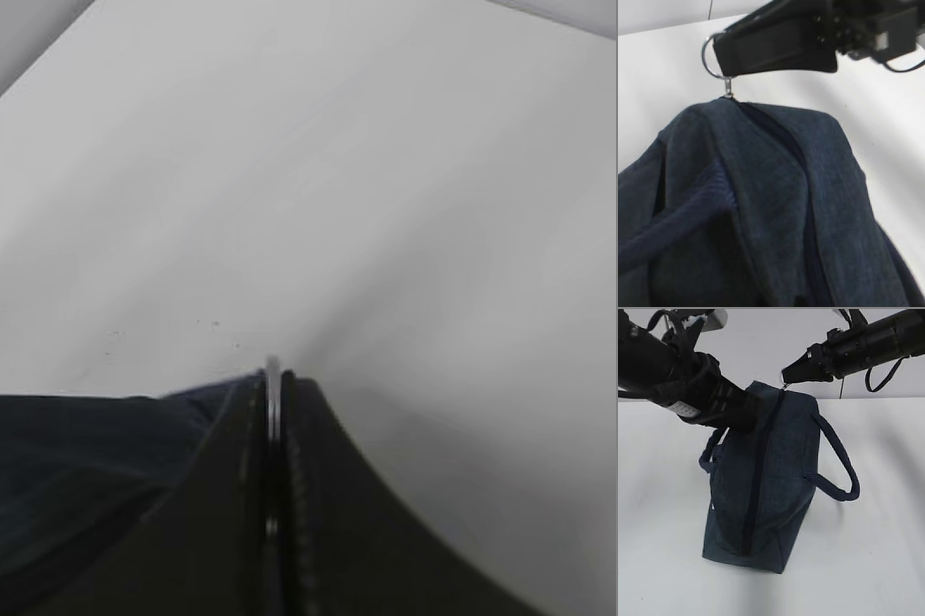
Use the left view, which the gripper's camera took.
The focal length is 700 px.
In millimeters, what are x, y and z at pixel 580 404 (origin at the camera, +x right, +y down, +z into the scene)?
(107, 37, 285)

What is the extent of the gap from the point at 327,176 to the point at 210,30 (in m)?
0.224

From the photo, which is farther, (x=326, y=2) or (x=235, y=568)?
(x=326, y=2)

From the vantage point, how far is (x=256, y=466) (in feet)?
0.295

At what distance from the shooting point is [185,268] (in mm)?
435

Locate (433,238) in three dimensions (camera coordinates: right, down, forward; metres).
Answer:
(0.064, -0.036, 0.357)

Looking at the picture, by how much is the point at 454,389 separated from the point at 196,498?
9.61 inches

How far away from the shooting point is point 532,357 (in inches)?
11.93

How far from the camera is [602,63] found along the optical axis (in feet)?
1.176

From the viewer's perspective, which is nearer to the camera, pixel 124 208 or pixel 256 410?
pixel 256 410

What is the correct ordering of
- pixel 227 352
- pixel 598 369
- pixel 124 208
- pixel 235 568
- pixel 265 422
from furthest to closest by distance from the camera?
1. pixel 124 208
2. pixel 227 352
3. pixel 598 369
4. pixel 265 422
5. pixel 235 568

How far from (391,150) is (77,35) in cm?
42.6

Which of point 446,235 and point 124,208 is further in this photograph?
point 124,208

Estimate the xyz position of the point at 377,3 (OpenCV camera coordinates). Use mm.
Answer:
(47, -207, 470)

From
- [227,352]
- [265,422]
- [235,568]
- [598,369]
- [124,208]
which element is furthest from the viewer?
[124,208]

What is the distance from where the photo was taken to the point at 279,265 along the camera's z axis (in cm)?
39.8

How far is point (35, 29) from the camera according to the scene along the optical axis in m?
0.687

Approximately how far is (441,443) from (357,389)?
0.164 ft

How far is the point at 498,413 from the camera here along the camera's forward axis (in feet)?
0.980

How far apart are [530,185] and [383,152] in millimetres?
92

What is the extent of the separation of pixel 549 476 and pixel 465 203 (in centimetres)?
14.2

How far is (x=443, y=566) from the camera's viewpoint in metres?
0.069

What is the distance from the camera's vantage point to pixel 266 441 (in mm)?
97
